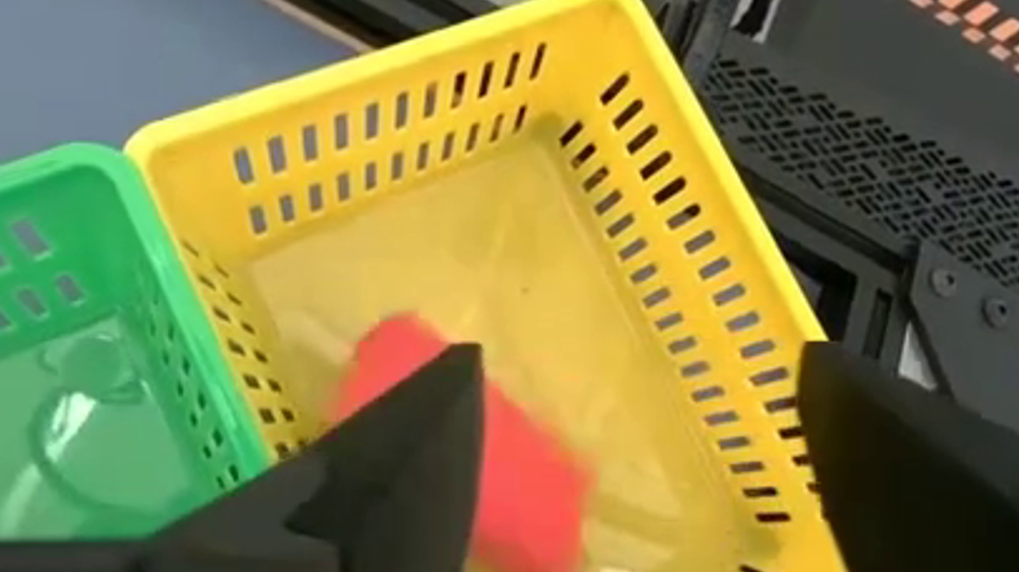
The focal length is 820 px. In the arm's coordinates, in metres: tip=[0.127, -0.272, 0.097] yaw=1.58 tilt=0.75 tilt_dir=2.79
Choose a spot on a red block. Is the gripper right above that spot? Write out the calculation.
Red block: at (530, 500)
Going straight down, the gripper lands at: (480, 437)
Error right in the picture: about 0.009 m
Error up in the picture: about -0.015 m
Picture right, in the arm's axes = (cos(yaw), sin(yaw)) = (cos(1.58), sin(1.58)) = (-0.009, 1.000)
Picture up, in the arm's axes = (-sin(yaw), cos(yaw)) = (-1.000, -0.009)
Move = error right * picture right + error up * picture up = 0.009 * (-0.009, 1.000) + (-0.015) * (-1.000, -0.009) = (0.015, 0.009) m
Goal = tip + move = (0.127, -0.272) + (0.015, 0.009) = (0.142, -0.263) m
Length of the move = sqrt(0.015^2 + 0.009^2) = 0.017 m
Lined up (within 0.02 m)? 0.017 < 0.02, so yes
